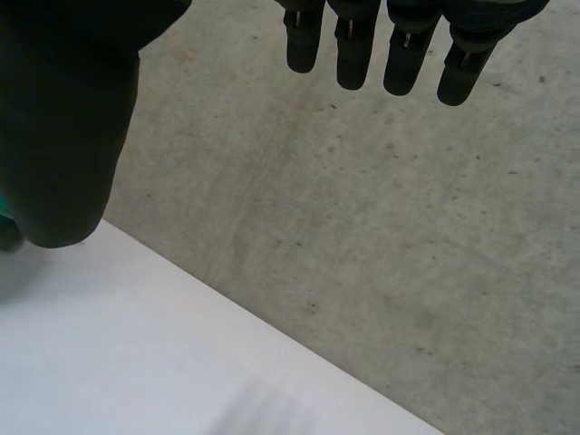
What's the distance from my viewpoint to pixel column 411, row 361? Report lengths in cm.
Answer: Close to 62.6 cm.
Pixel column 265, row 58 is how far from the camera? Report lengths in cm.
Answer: That's 69.7 cm.
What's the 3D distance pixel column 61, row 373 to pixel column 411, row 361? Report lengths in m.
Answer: About 0.532 m apart.
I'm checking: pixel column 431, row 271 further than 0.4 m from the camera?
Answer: Yes
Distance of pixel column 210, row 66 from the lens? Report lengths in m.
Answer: Around 0.731 m.
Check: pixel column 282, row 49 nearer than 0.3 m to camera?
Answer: No
